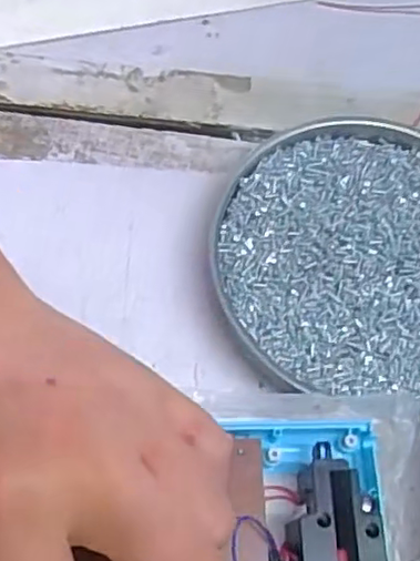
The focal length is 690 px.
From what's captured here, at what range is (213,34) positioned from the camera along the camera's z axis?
37.1 centimetres

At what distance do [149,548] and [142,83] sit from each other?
9.75 inches

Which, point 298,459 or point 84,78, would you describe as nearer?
point 298,459

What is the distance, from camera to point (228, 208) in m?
0.311

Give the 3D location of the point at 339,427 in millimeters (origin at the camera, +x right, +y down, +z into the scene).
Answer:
(47, 53, 244)

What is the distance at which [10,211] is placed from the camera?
0.323 meters

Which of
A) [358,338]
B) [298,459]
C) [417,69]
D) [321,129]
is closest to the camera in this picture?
[298,459]

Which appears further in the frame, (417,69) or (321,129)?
(417,69)

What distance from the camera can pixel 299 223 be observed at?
12.31 inches

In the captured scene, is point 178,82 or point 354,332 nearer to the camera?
point 354,332

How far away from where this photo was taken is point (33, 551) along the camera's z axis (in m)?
0.167

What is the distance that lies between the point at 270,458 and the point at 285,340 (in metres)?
0.065

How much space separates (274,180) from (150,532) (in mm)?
189

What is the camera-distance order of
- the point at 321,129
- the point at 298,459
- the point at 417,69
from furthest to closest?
the point at 417,69
the point at 321,129
the point at 298,459

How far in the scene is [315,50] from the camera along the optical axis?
36.9 cm

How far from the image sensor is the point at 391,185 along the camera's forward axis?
1.067 feet

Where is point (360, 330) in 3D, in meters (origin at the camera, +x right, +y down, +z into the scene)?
(0.065, 0.022, 0.296)

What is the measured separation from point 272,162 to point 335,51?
0.088m

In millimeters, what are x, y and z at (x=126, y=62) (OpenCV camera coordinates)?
(-41, -106, 354)

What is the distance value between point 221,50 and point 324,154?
0.279 ft

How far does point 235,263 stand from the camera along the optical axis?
0.993ft

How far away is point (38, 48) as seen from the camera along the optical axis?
1.157 ft

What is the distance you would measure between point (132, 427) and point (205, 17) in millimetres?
253
